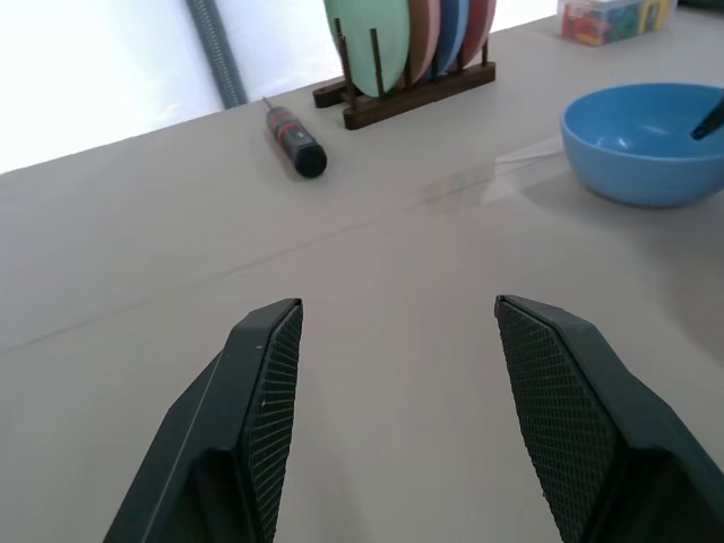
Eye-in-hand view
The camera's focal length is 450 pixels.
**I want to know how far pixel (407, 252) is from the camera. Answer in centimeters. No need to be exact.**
Approximately 34 centimeters.

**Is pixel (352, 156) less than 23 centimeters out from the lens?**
No.

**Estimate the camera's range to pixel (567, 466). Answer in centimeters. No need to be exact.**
Approximately 7 centimeters.

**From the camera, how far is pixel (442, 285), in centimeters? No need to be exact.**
Approximately 31 centimeters.

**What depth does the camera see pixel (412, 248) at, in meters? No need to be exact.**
Approximately 0.35 meters.

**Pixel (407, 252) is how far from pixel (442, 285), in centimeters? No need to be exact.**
Approximately 5 centimeters.

